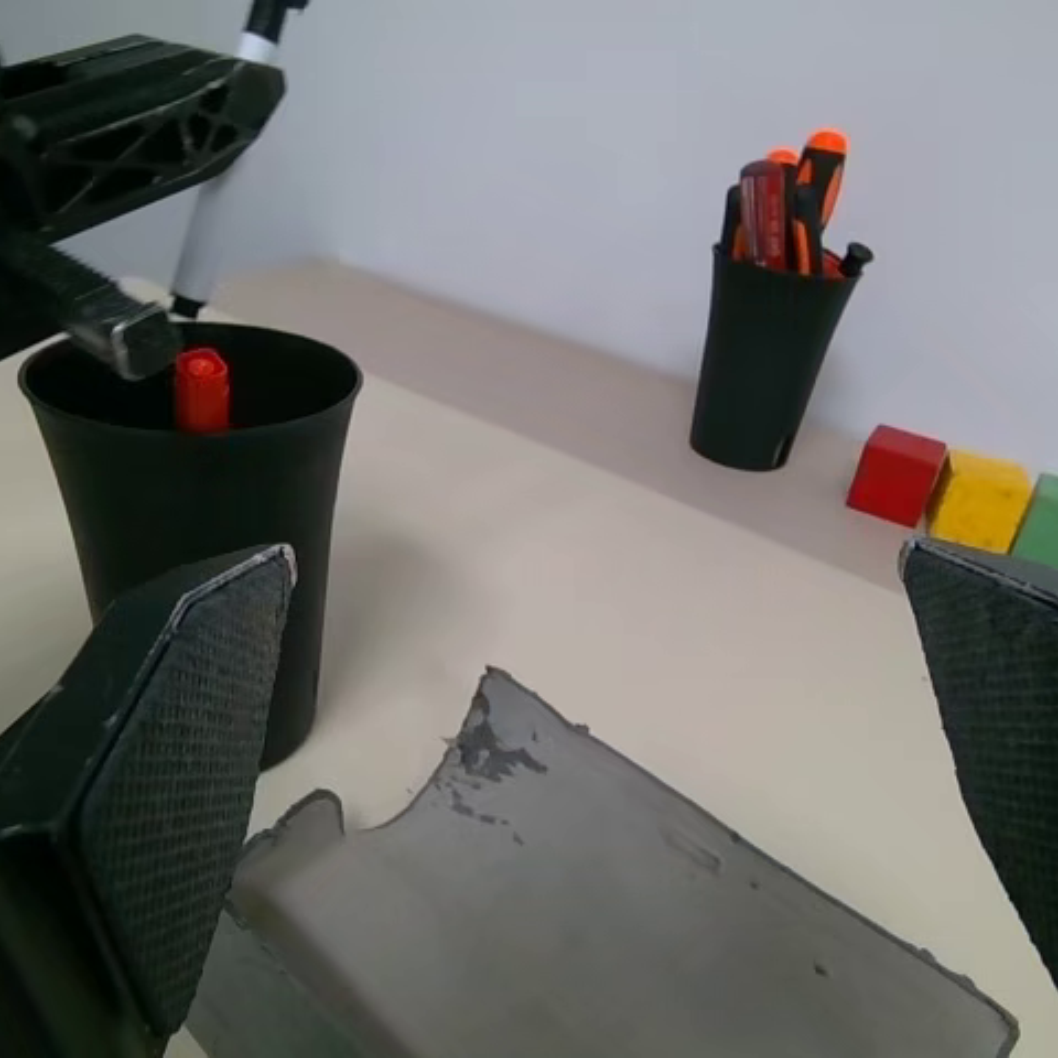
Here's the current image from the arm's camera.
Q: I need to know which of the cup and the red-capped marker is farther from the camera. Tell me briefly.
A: The cup, I'd say.
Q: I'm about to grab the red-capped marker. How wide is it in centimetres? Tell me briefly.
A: The red-capped marker: about 1.1 cm.
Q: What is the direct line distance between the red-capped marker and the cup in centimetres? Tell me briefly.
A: My estimate is 3.7 cm.
